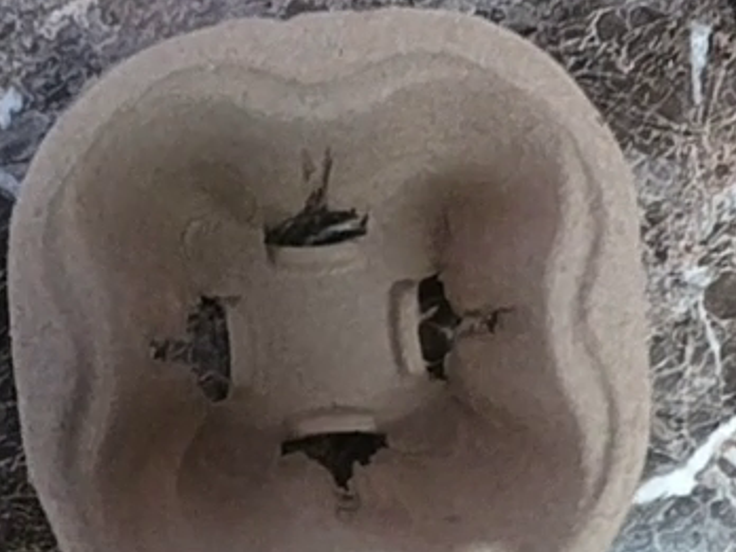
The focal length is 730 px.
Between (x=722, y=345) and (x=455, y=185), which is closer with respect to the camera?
(x=455, y=185)

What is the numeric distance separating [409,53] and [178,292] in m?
0.065

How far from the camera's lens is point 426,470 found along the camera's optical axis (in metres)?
0.143

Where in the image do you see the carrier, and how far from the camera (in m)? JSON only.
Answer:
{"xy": [337, 360], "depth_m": 0.153}

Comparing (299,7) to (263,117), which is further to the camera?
(299,7)

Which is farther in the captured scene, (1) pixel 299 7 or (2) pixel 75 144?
(1) pixel 299 7

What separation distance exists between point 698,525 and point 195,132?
0.145 m

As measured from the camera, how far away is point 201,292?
6.00 inches

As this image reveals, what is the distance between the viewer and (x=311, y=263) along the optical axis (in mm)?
153

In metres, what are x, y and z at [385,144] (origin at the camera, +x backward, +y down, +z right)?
(-0.130, -0.024, 0.003)

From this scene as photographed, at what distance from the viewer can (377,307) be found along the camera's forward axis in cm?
15.4

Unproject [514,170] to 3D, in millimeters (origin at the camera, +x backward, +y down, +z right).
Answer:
(-126, -19, 26)

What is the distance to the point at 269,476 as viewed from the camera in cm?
14.6

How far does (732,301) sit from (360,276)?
0.092 metres

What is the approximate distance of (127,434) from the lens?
114 mm

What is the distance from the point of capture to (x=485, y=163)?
0.130m

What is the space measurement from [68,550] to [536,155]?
102 millimetres

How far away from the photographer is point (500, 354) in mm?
133
